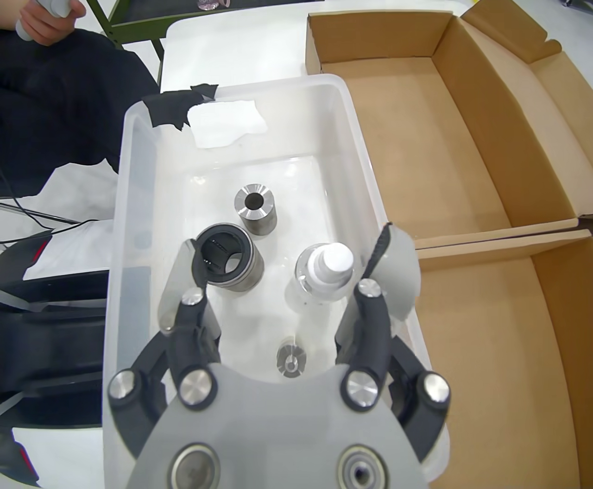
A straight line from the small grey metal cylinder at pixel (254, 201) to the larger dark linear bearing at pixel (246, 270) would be seventy-four millimetres long.
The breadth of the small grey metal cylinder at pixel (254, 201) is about thirty-five millimetres.
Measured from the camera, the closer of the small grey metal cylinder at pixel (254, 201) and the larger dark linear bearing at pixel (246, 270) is the larger dark linear bearing.
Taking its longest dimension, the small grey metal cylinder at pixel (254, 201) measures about fifty-four millimetres.
